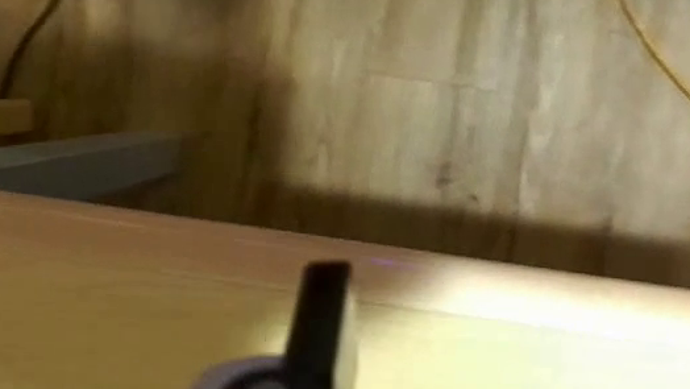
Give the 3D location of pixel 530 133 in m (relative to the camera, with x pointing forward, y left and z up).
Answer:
(1.259, -0.245, 0.080)

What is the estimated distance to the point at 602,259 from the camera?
49.78 inches

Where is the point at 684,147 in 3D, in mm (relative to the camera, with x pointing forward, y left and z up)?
(1240, -448, 63)

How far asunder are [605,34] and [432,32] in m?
0.225

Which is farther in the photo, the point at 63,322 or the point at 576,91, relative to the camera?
the point at 576,91

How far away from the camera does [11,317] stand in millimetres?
510

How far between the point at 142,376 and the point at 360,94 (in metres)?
0.807

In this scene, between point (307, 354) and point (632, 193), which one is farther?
point (632, 193)

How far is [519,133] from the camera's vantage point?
4.134 feet

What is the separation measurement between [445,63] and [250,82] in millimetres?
256

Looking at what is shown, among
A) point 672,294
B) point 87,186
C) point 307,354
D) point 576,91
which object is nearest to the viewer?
point 307,354

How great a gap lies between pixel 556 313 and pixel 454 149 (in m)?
0.795

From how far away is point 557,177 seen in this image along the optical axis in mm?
1261

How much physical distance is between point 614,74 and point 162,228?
87.3 cm

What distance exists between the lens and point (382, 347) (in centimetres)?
49.4

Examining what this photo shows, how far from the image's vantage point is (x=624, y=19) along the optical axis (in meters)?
1.229

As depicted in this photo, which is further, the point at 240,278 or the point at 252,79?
the point at 252,79

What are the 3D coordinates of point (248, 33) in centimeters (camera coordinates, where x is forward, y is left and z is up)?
(127.6, 12.3, 20.9)

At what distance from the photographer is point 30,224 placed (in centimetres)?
51.1

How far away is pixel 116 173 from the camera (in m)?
1.027

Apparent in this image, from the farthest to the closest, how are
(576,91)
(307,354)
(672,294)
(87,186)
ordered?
(576,91) → (87,186) → (672,294) → (307,354)

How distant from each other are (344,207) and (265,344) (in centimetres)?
79.0

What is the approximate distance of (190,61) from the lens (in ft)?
4.216
